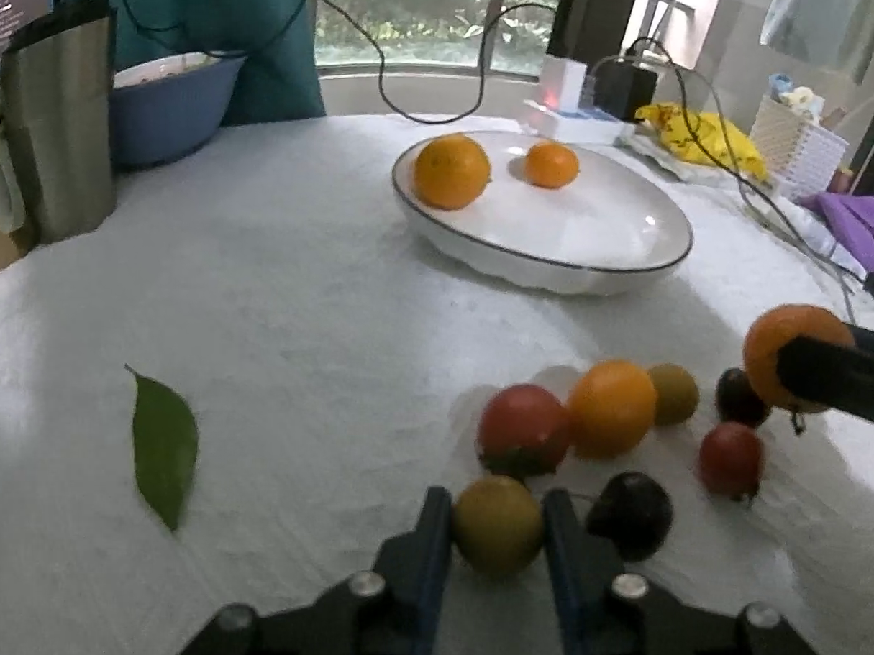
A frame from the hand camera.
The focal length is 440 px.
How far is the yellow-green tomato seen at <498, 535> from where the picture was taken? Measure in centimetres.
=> 10.5 centimetres
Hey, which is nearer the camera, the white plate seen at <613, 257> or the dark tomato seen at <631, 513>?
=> the dark tomato
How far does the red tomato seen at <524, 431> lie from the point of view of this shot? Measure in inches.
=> 5.1 inches
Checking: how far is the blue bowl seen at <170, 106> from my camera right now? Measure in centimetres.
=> 20.5 centimetres
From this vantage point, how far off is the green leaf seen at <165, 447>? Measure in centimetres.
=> 12.1 centimetres
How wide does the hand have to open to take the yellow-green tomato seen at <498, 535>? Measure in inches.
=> 1.0 inches
